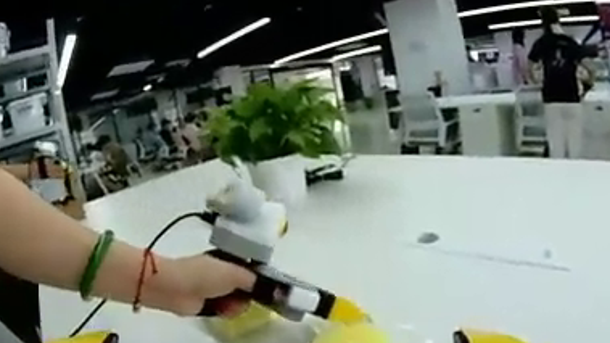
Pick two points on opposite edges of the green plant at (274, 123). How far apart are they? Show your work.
Actual size: about 17.6 cm
Edge pixels: (273, 85), (275, 156)
Size in the image = sqrt((275 - 273)^2 + (156 - 85)^2) = 71 px
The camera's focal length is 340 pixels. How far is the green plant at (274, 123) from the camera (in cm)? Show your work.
Depth = focal length * actual size / size in the image = 340 * 17.6 / 71 = 84.3 cm
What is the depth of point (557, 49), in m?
1.79
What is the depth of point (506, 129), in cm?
263.3
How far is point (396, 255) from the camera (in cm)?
51.2
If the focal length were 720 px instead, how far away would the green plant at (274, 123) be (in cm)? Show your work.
Depth = focal length * actual size / size in the image = 720 * 17.6 / 71 = 178.5 cm
